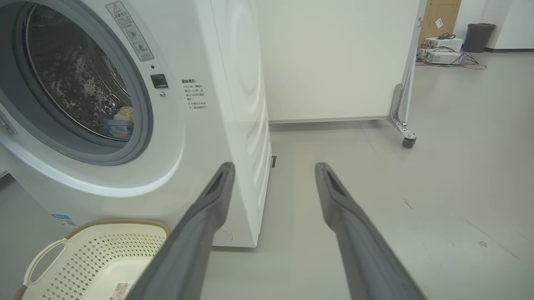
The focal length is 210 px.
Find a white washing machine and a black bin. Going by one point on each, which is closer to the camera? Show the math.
White washing machine: at (134, 108), depth ~ 35.0 cm
Black bin: at (479, 30), depth ~ 188.9 cm
Depths: 35.0 < 188.9
Answer: white washing machine
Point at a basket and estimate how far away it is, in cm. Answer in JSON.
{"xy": [99, 265], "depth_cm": 54.5}
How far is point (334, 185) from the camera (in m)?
0.10
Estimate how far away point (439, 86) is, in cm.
146.2
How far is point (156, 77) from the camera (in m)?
0.32
